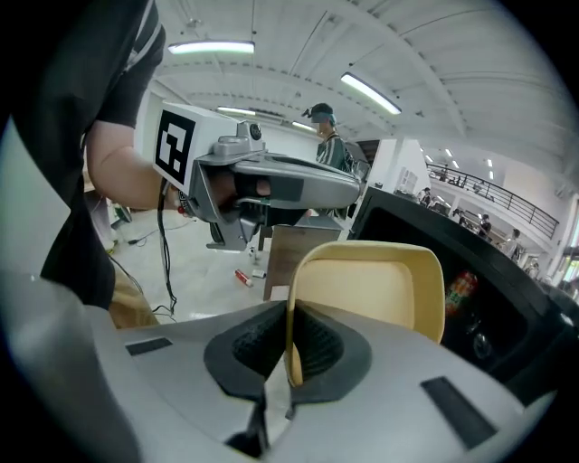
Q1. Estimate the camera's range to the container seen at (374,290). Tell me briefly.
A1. 0.4ft or so.

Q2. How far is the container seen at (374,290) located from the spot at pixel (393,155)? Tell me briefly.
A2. Looks like 13.9ft.

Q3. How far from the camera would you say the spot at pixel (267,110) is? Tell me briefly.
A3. 12.4ft or so.

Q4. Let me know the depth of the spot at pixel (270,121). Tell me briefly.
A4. Approximately 13.9ft.

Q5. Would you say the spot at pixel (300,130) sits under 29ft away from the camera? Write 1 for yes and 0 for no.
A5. 1

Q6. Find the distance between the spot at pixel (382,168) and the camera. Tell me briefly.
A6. Approximately 11.3ft.

